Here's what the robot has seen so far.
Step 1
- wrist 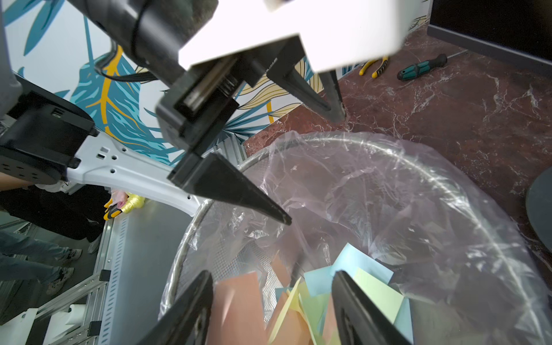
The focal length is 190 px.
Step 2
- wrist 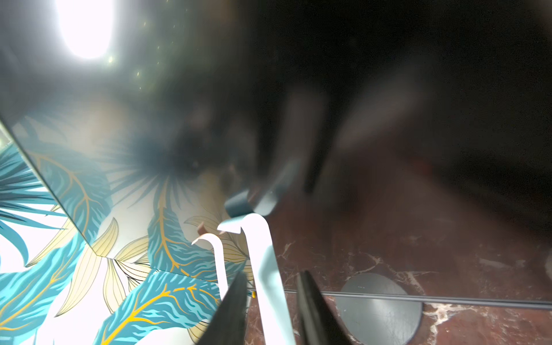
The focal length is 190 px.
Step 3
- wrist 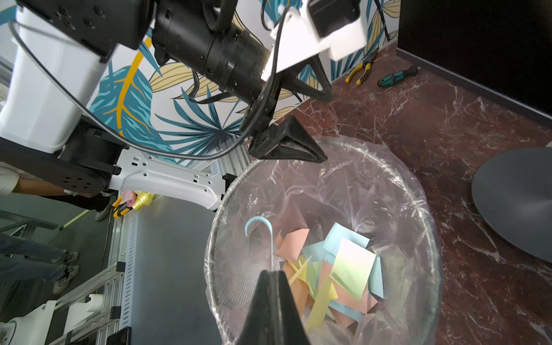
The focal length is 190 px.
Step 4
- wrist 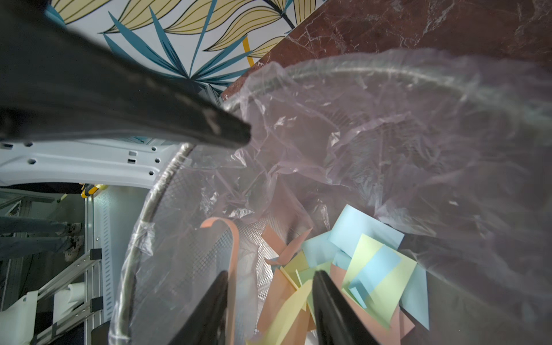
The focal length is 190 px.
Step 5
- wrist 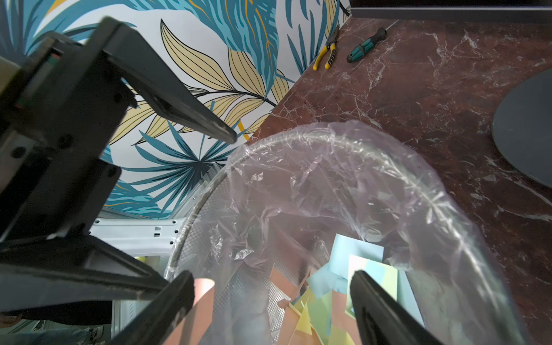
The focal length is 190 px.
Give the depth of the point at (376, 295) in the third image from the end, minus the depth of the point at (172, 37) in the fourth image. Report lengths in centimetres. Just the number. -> -15.5
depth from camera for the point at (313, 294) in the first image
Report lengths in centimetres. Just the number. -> 27.2
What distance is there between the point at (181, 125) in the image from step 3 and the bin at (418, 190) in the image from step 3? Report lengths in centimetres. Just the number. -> 66.2
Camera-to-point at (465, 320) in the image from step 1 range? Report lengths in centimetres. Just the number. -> 11.3
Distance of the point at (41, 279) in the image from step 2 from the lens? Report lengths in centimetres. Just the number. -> 54.7
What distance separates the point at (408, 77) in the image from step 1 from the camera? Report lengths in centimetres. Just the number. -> 47.4
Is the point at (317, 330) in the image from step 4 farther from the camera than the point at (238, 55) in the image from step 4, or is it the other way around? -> point at (238, 55) in the image from step 4
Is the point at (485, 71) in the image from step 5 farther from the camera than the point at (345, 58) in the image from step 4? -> Yes.
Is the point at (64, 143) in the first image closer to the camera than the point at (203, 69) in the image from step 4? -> Yes.
